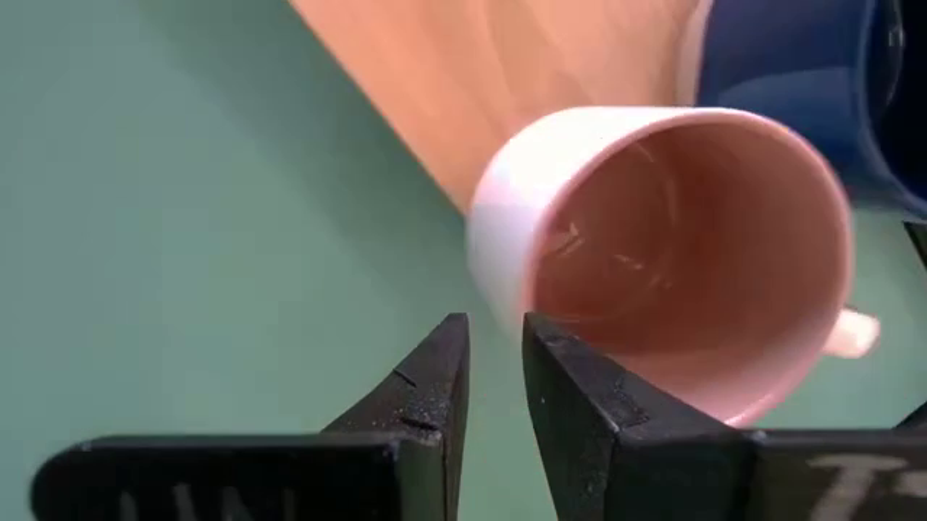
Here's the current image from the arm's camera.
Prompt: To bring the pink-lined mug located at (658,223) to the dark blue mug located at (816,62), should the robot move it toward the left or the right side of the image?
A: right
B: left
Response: A

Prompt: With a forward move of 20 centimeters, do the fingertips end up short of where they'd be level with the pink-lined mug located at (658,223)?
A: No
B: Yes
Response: A

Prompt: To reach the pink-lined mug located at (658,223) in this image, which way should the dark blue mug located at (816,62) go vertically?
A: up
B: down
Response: B

